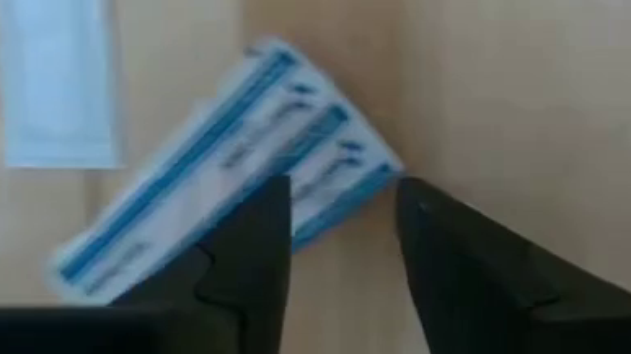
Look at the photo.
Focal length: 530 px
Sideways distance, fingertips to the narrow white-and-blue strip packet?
The arm's lateral step to align the jaws with the narrow white-and-blue strip packet is 1.4 centimetres left.
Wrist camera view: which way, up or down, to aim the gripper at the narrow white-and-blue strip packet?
In my own camera frame, to point at the narrow white-and-blue strip packet I have to go up.
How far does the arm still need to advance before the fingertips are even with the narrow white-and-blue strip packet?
The gripper's remaining advance to be level with the narrow white-and-blue strip packet is 0.9 centimetres.
